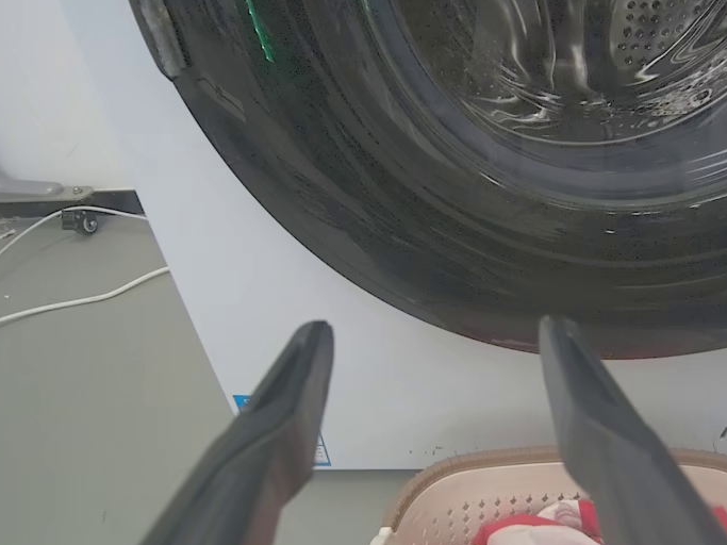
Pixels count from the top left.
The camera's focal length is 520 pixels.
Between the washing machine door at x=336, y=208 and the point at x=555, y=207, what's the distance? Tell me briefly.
Around 13.0 cm, point to point.
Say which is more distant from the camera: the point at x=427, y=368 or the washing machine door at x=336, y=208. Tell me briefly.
The point at x=427, y=368 is the more distant one.
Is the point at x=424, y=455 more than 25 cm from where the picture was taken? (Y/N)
Y
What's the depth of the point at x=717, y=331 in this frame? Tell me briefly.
It's roughly 29.3 cm from the lens.
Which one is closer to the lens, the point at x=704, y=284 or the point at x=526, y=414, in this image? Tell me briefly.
The point at x=704, y=284, by the look of it.
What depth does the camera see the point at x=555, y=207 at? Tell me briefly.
About 30.5 cm.
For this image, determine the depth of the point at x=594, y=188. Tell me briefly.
Roughly 32.2 cm from the viewpoint.
